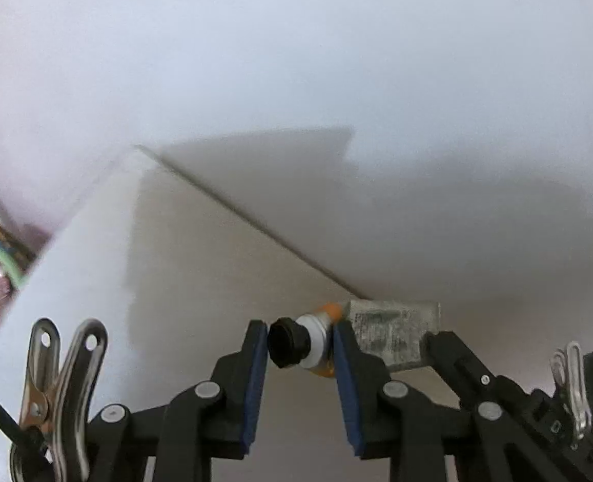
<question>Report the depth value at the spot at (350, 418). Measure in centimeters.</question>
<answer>It's about 7.8 centimeters away.</answer>
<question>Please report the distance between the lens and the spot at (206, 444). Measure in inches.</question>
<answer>Depth: 2.5 inches.</answer>
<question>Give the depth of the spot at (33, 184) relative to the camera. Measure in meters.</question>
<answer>That's 0.336 meters.</answer>
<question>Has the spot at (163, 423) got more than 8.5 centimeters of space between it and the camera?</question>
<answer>No</answer>
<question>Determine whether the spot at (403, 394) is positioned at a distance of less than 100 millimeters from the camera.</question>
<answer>Yes</answer>
